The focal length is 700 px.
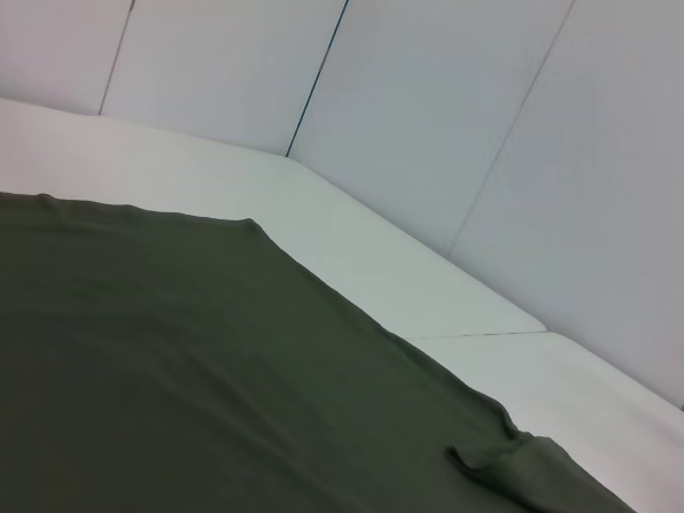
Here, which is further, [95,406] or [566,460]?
[566,460]

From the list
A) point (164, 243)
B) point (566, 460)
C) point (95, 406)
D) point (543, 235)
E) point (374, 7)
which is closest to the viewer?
point (95, 406)

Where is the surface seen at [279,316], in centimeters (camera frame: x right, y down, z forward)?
(-5.4, 5.2, 60.4)

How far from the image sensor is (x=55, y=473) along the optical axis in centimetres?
33.0

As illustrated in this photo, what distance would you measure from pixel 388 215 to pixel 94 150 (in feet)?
1.556

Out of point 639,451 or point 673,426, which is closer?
point 639,451

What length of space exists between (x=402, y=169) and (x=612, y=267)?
0.353 metres

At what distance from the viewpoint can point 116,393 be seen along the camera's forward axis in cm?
40.7

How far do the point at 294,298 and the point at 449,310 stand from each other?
9.51 inches

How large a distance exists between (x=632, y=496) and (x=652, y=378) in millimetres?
329

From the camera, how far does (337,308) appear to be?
672 mm

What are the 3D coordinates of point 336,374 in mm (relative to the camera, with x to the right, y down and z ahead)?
(-4, 93, 546)

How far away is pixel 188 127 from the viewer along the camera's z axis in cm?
106.7

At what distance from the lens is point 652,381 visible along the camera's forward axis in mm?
861

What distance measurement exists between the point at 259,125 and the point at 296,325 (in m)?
0.635

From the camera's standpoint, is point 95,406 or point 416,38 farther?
point 416,38

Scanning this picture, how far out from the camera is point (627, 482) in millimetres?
589

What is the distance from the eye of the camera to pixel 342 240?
2.976 feet

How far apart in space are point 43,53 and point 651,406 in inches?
32.62

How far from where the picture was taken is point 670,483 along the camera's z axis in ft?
2.049

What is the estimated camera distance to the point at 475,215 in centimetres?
102.0

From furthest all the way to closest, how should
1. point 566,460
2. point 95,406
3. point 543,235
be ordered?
point 543,235 → point 566,460 → point 95,406

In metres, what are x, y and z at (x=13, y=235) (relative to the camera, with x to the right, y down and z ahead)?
(-0.253, -0.016, 0.538)
